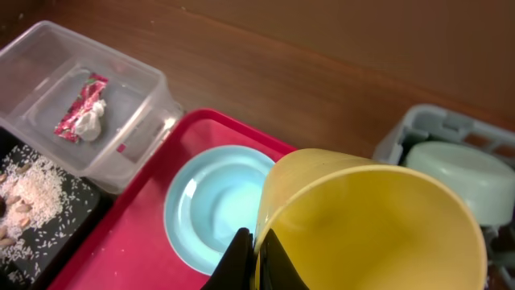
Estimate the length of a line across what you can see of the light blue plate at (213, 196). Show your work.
True size ≈ 18.1 cm
Opposite edges: (194, 268), (230, 146)
Size in pixels = sqrt((230 - 194)^2 + (268 - 146)^2) = 127 px
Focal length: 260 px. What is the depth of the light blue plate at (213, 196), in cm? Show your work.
Distance = focal length * true size / size in pixels = 260 * 18.1 / 127 = 37.1 cm
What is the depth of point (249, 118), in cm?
45.8
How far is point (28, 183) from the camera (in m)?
0.44
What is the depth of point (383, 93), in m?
0.45
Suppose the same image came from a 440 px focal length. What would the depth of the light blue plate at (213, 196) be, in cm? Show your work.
Distance = focal length * true size / size in pixels = 440 * 18.1 / 127 = 62.7 cm
